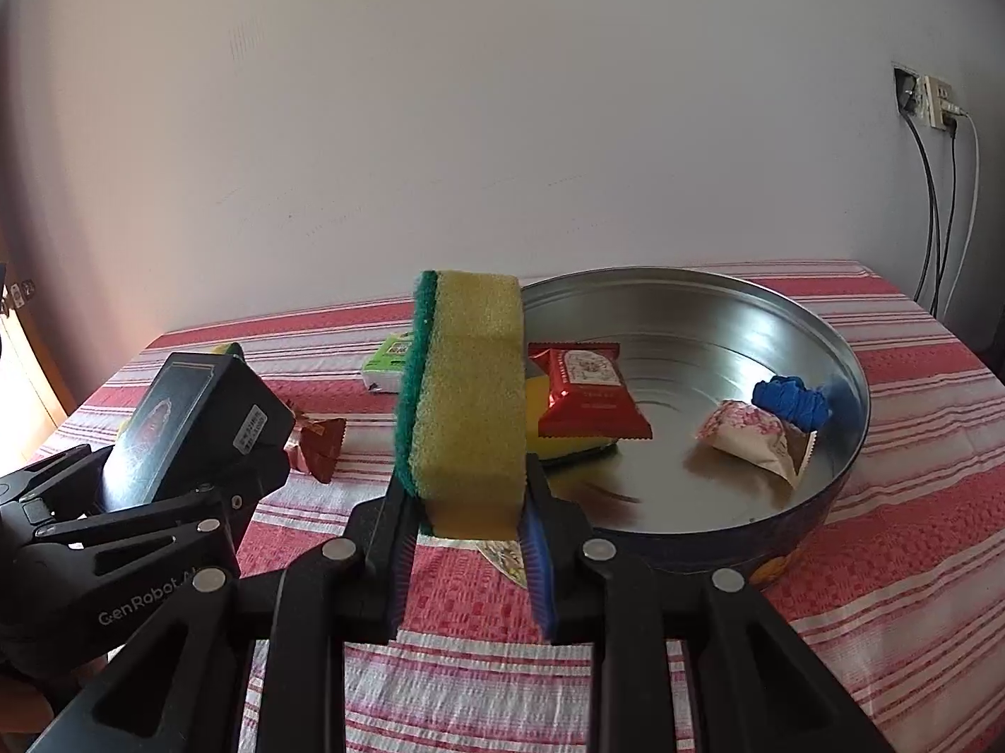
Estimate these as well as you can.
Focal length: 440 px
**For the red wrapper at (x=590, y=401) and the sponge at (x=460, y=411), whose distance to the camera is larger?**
red wrapper

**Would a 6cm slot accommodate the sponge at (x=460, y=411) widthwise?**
yes

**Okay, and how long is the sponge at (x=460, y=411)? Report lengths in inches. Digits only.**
2.9

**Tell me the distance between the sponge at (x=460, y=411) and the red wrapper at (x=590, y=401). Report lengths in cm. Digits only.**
13.2

